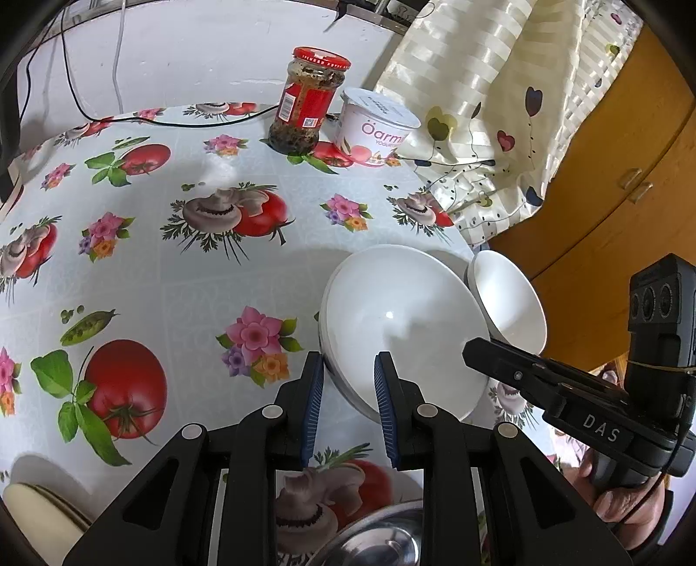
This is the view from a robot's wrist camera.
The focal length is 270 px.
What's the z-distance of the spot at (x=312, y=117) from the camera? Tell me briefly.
The camera is 0.259 metres from the spot at (x=312, y=117).

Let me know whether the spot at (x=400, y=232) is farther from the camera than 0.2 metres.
yep

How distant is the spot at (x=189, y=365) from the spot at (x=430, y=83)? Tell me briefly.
It's about 0.568 metres.

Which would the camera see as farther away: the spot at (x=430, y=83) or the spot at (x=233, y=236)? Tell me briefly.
The farther one is the spot at (x=430, y=83).

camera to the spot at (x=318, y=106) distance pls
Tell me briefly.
It's roughly 0.248 metres from the lens.

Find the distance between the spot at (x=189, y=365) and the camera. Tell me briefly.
I'd estimate 0.148 metres.

